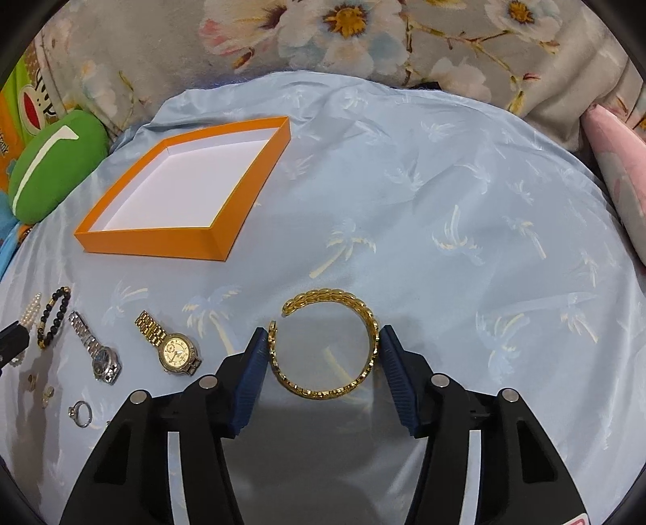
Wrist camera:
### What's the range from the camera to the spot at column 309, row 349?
12.3 cm

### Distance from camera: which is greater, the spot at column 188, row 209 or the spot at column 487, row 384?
the spot at column 188, row 209

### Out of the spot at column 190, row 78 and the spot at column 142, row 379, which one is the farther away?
the spot at column 190, row 78

